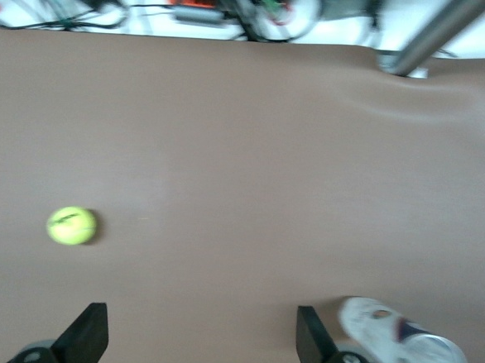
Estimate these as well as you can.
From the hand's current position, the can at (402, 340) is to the right.
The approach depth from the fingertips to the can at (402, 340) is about 228 mm.
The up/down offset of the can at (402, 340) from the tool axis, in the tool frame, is 133 mm down.
